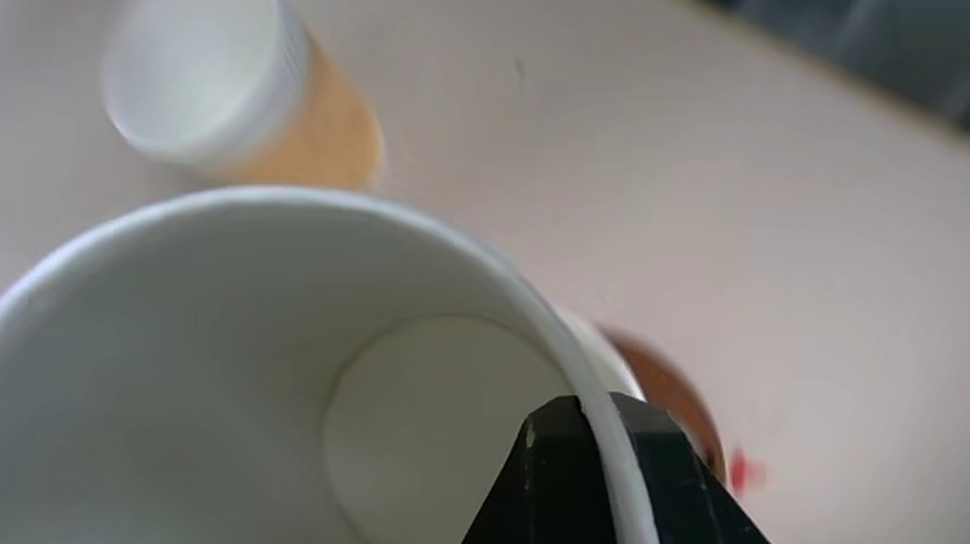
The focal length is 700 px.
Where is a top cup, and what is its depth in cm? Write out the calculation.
Position in the image: (220, 87)
Opposite edges: (158, 158), (311, 41)
Size in pixels = sqrt((311 - 158)**2 + (158 - 41)**2) = 193 px
Physical size ~ 6.6 cm
Distance from the camera = focal length * physical size / size in pixels = 700 * 6.6 / 193 = 23.9 cm
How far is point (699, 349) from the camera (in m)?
0.246
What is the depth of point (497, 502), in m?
0.067
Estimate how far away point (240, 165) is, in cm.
24.8
